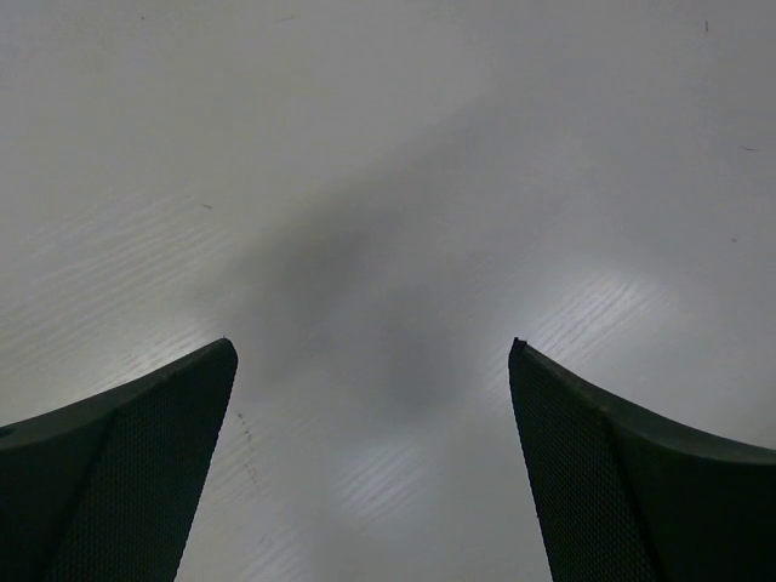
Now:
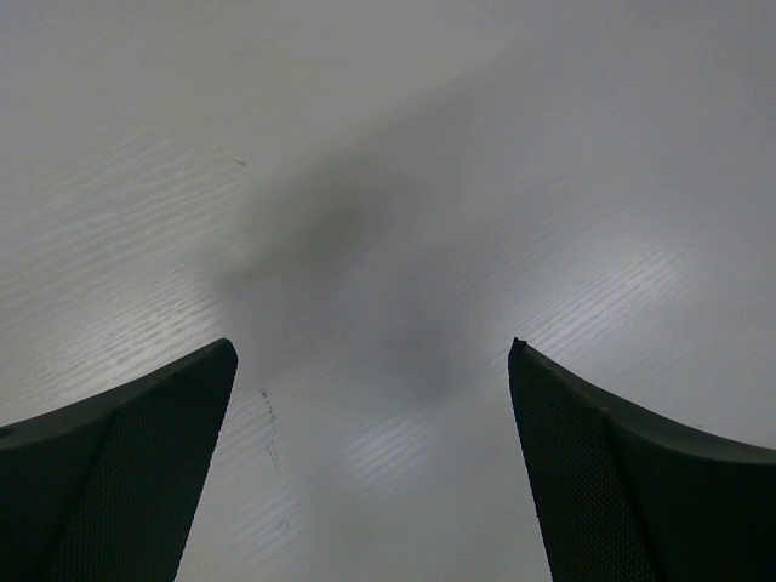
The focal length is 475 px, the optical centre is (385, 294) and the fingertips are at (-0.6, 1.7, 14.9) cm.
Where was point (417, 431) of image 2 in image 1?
[405, 449]
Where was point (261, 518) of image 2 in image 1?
[242, 533]
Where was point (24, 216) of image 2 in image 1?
[14, 265]
